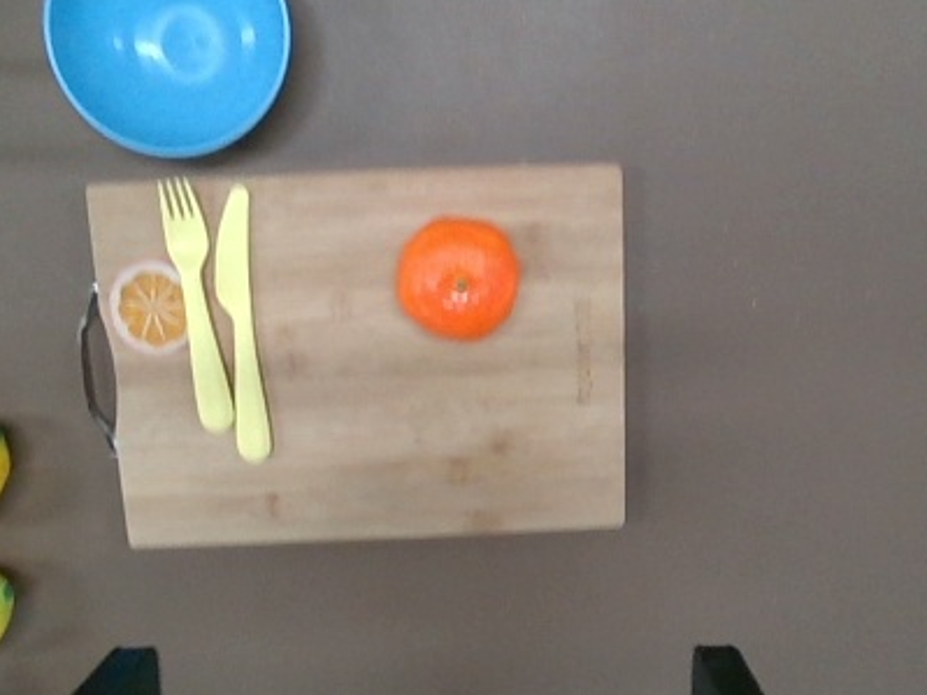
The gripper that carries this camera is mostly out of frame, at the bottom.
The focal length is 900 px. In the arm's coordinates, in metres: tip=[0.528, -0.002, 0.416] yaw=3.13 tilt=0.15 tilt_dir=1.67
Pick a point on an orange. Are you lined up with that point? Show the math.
Orange: pixel (458, 275)
Where the gripper would land: (455, 287)
Gap right in the image ≈ 0.002 m
Gap up in the image ≈ 0.007 m
Image right, in the arm's axes = (cos(yaw), sin(yaw)) = (cos(3.13), sin(3.13)) = (-1.000, 0.012)
Image up, in the arm's axes = (-sin(yaw), cos(yaw)) = (-0.012, -1.000)
Move = gap right * image right + gap up * image up = 0.002 * (-1.000, 0.012) + 0.007 * (-0.012, -1.000) = (-0.002, -0.007) m
Goal = tip + move = (0.528, -0.002) + (-0.002, -0.007) = (0.526, -0.009) m
Length of the move = sqrt((-0.002)^2 + (-0.007)^2) = 0.007 m
Lined up (within 0.02 m)? 0.007 < 0.02, so yes
